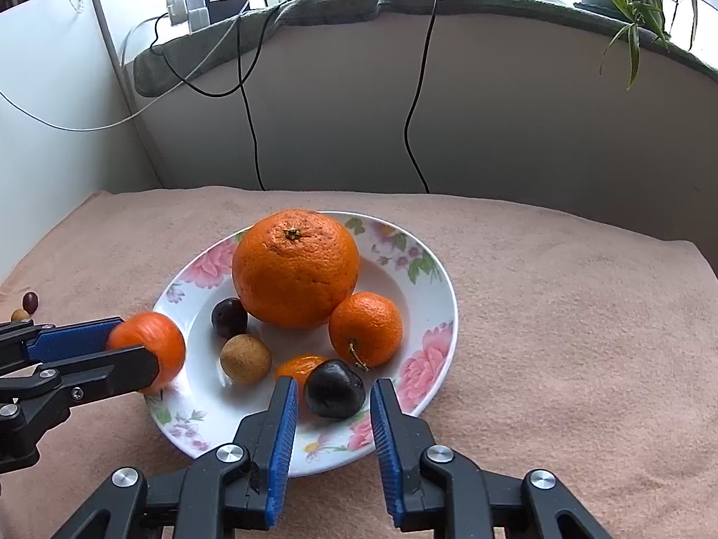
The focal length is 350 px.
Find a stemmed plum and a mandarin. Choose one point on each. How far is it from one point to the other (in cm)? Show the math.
Stemmed plum: at (334, 390), depth ≈ 14.3 cm
Mandarin: at (366, 328), depth ≈ 15.9 cm
Difference across the image ≈ 2.9 cm
Depth difference = 15.9 - 14.3 = 1.6 cm
Distance = sqrt(difference across the image^2 + depth difference^2) = sqrt(2.9^2 + 1.6^2) = 3.3 cm
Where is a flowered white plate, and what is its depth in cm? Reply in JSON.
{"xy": [432, 283], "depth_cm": 18.0}
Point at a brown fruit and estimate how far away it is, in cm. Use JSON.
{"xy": [245, 359], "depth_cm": 17.1}
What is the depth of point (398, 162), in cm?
40.2
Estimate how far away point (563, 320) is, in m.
0.179
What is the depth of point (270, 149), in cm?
44.9
